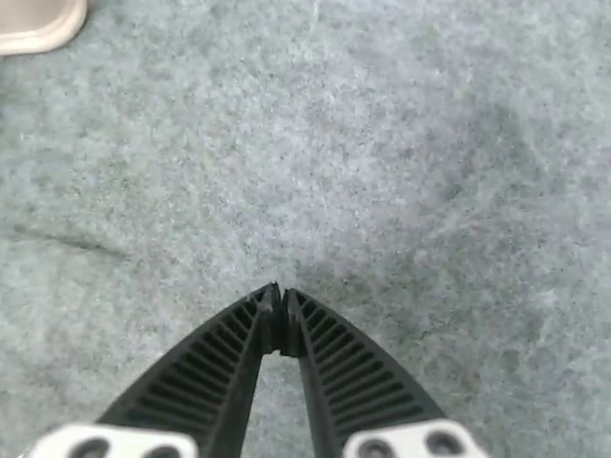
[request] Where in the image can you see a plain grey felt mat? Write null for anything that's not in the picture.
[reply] (430,143)
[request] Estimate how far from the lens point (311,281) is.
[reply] Approx. 155 mm.
